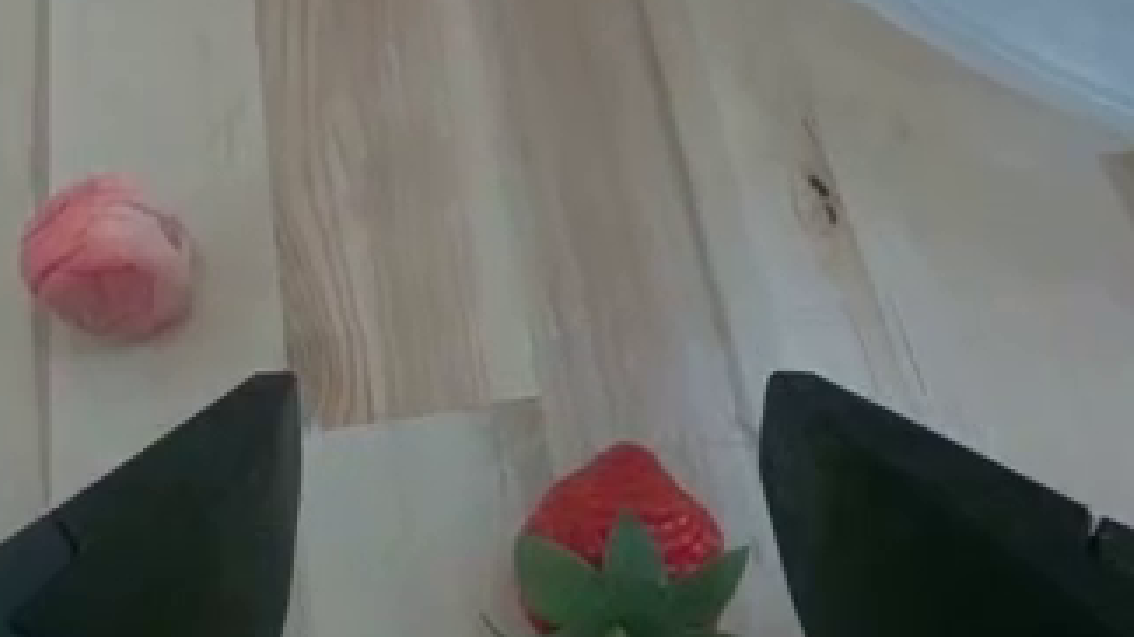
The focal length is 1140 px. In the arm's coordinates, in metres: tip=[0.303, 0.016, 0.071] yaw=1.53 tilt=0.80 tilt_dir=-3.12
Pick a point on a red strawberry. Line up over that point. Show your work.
Red strawberry: at (624, 547)
Spot straight below the gripper: (533, 529)
Error right in the picture ≈ 0.013 m
Error up in the picture ≈ -0.003 m
Picture right, in the arm's axes = (cos(yaw), sin(yaw)) = (cos(1.53), sin(1.53)) = (0.041, 0.999)
Picture up, in the arm's axes = (-sin(yaw), cos(yaw)) = (-0.999, 0.041)
Move = error right × picture right + error up × picture up = 0.013 × (0.041, 0.999) + (-0.003) × (-0.999, 0.041) = (0.004, 0.013) m
Goal = tip + move = (0.303, 0.016) + (0.004, 0.013) = (0.307, 0.029) m
Distance to move = √(0.004² + 0.013²) = 0.014 m
Lined up already (within 0.02 m)? 0.014 < 0.02, so yes
